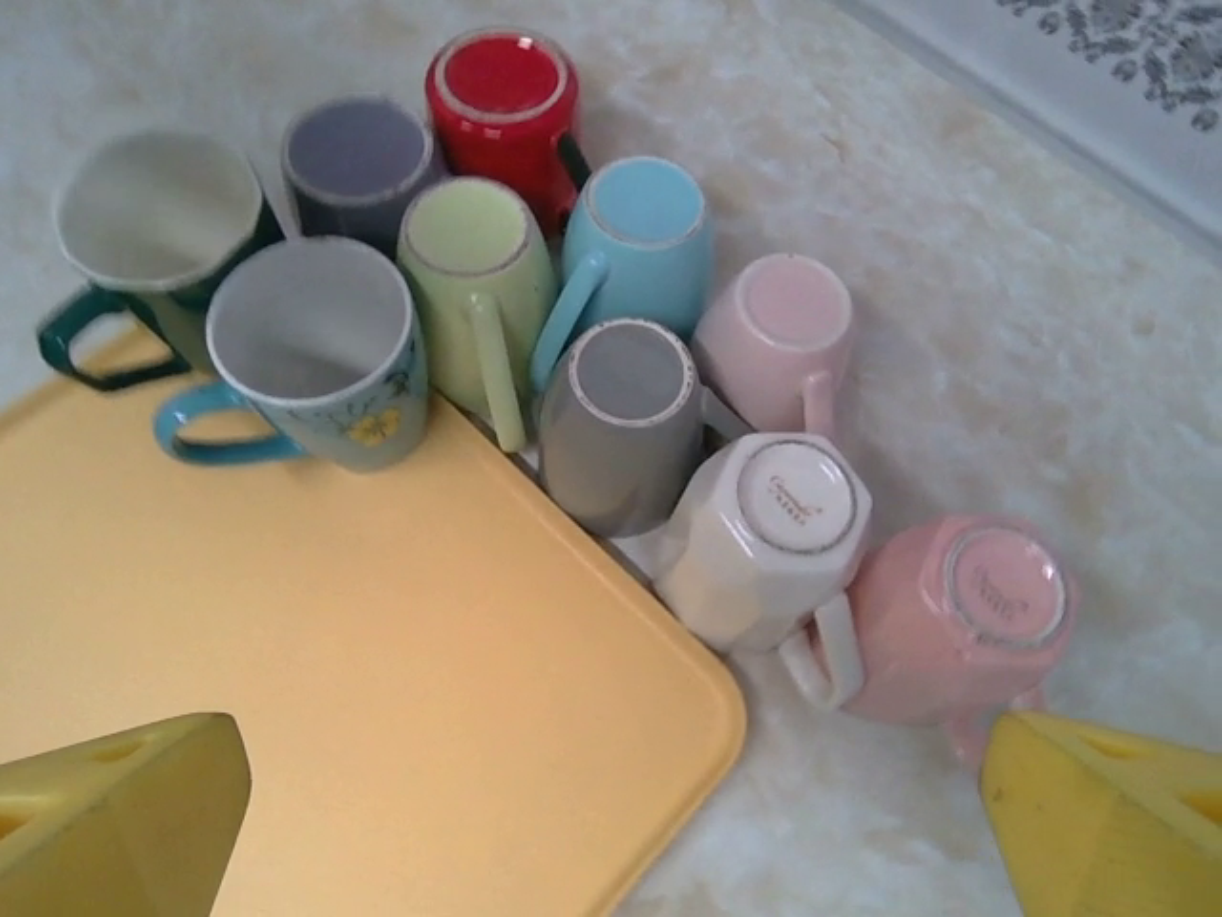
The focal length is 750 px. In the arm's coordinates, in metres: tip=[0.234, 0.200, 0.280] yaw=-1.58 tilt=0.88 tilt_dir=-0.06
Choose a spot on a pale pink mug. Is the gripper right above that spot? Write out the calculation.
Pale pink mug: at (774, 329)
Spot straight below the gripper: (569, 794)
Offset right in the image ~ 0.081 m
Offset up in the image ~ 0.182 m
Image right, in the arm's axes = (cos(yaw), sin(yaw)) = (cos(-1.58), sin(-1.58)) = (-0.009, -1.000)
Image up, in the arm's axes = (-sin(yaw), cos(yaw)) = (1.000, -0.009)
Move = offset right * image right + offset up * image up = 0.081 * (-0.009, -1.000) + 0.182 * (1.000, -0.009) = (0.181, -0.083) m
Target = tip + move = (0.234, 0.200) + (0.181, -0.083) = (0.415, 0.117) m
Distance to move = sqrt(0.181**2 + (-0.083)**2) = 0.199 m
Lined up (within 0.02 m)? 0.199 >= 0.02, so no
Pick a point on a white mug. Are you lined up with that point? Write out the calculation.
White mug: at (774, 526)
Spot straight below the gripper: (569, 794)
Offset right in the image ~ 0.071 m
Offset up in the image ~ 0.090 m
Image right, in the arm's axes = (cos(yaw), sin(yaw)) = (cos(-1.58), sin(-1.58)) = (-0.009, -1.000)
Image up, in the arm's axes = (-sin(yaw), cos(yaw)) = (1.000, -0.009)
Move = offset right * image right + offset up * image up = 0.071 * (-0.009, -1.000) + 0.090 * (1.000, -0.009) = (0.089, -0.072) m
Target = tip + move = (0.234, 0.200) + (0.089, -0.072) = (0.323, 0.128) m
Distance to move = sqrt(0.089**2 + (-0.072)**2) = 0.114 m
Lined up (within 0.02 m)? 0.114 >= 0.02, so no
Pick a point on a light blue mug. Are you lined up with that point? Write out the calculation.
Light blue mug: at (640, 220)
Spot straight below the gripper: (569, 794)
Offset right in the image ~ 0.025 m
Offset up in the image ~ 0.237 m
Image right, in the arm's axes = (cos(yaw), sin(yaw)) = (cos(-1.58), sin(-1.58)) = (-0.009, -1.000)
Image up, in the arm's axes = (-sin(yaw), cos(yaw)) = (1.000, -0.009)
Move = offset right * image right + offset up * image up = 0.025 * (-0.009, -1.000) + 0.237 * (1.000, -0.009) = (0.237, -0.027) m
Target = tip + move = (0.234, 0.200) + (0.237, -0.027) = (0.471, 0.173) m
Distance to move = sqrt(0.237**2 + (-0.027)**2) = 0.239 m
Lined up (within 0.02 m)? 0.239 >= 0.02, so no
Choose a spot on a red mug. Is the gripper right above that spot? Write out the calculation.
Red mug: at (501, 86)
Spot straight below the gripper: (569, 794)
Offset right in the image ~ -0.045 m
Offset up in the image ~ 0.339 m
Image right, in the arm's axes = (cos(yaw), sin(yaw)) = (cos(-1.58), sin(-1.58)) = (-0.009, -1.000)
Image up, in the arm's axes = (-sin(yaw), cos(yaw)) = (1.000, -0.009)
Move = offset right * image right + offset up * image up = -0.045 * (-0.009, -1.000) + 0.339 * (1.000, -0.009) = (0.339, 0.042) m
Target = tip + move = (0.234, 0.200) + (0.339, 0.042) = (0.573, 0.242) m
Distance to move = sqrt(0.339**2 + 0.042**2) = 0.342 m
Lined up (within 0.02 m)? 0.342 >= 0.02, so no
